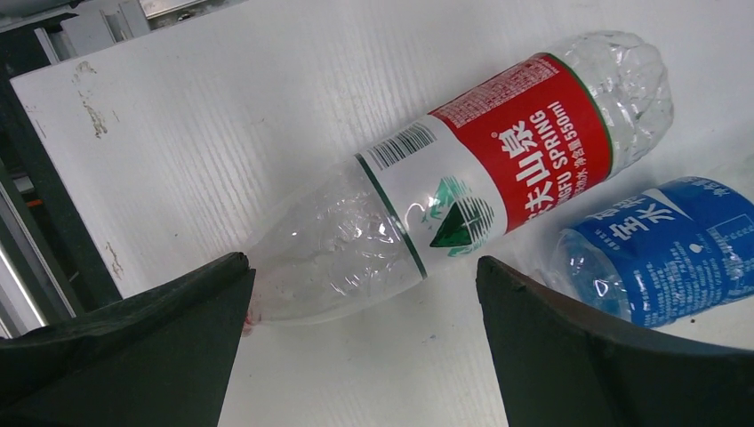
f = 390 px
Q1. Going straight to the dark red label @ <525, 120> from the blue label @ <674, 235>, does the wrist move toward the image's right or left side?
A. right
B. left
A1. B. left

Q2. Which half of the photo could you skip when looking for the bottle @ <564, 119>, right or left?
A. left
B. right
A2. A. left

Q3. In the camera's image, would moving the blue label @ <674, 235> straight to the right head it toward the dark red label @ <525, 120>?
A. no
B. yes
A3. A. no

Q4. If the gripper moved a little to the left in this view, would it get closer to the bottle @ <564, 119>?
A. yes
B. no
A4. B. no

Q5. Suppose you tipped the photo onto its side so its top edge faced right. Which of the blue label @ <674, 235> or the bottle @ <564, 119> would sit nearer the left edge?
A. the blue label
B. the bottle
A5. A. the blue label

